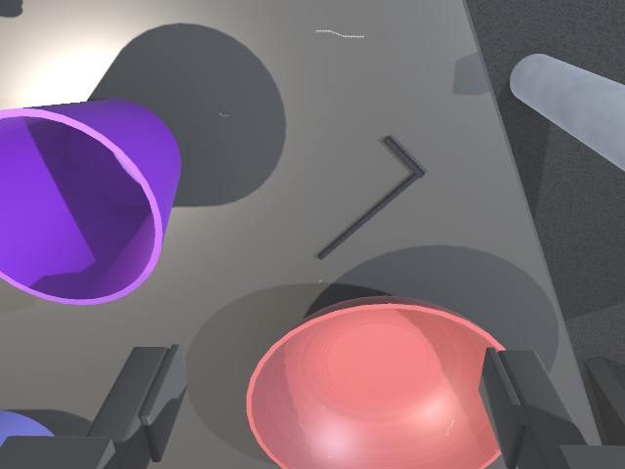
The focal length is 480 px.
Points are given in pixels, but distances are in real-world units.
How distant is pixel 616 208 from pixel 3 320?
115.2 centimetres

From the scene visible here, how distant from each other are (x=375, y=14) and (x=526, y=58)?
31.93 inches

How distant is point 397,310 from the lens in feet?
0.98

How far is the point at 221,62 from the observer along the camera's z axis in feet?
0.79

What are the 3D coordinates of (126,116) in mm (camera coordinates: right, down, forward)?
(-86, -54, 219)

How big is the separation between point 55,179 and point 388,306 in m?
0.19

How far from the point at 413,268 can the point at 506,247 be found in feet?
0.18

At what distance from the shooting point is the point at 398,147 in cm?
25.4

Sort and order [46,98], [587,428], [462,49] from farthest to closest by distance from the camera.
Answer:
[587,428] > [46,98] > [462,49]

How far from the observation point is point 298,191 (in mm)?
272

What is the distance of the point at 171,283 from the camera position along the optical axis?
0.31m

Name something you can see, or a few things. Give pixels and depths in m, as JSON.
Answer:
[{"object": "bowl", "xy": [375, 389], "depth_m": 0.338}, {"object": "cup", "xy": [84, 197], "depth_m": 0.267}, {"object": "hex key", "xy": [384, 201], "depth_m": 0.268}]

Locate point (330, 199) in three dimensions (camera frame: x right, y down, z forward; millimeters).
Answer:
(10, -20, 273)

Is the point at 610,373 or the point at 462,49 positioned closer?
the point at 462,49

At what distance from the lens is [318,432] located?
1.106ft

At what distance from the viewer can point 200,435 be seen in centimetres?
37.5

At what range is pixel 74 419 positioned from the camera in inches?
14.69
